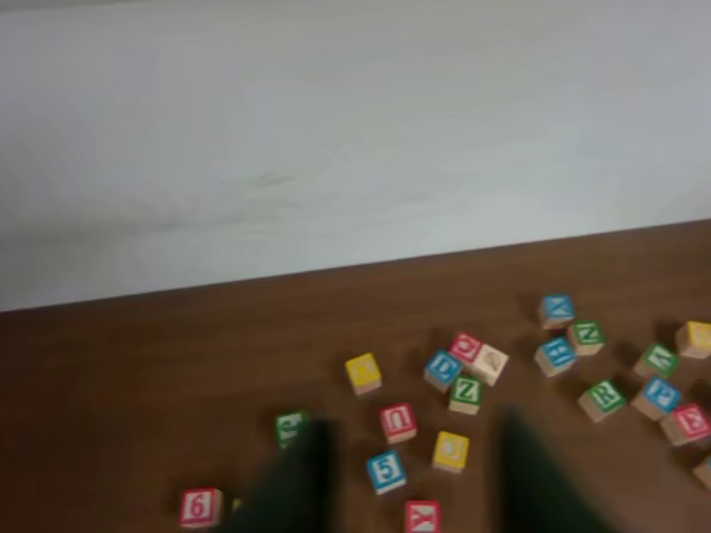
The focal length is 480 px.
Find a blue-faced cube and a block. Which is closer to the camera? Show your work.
Blue-faced cube: pixel (556, 357), depth ≈ 53.6 cm
Block: pixel (385, 468), depth ≈ 47.0 cm
Comparison: 47.0 < 53.6
Answer: block
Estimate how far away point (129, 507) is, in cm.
47.6
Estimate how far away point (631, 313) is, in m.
0.603
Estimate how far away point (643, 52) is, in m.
0.435
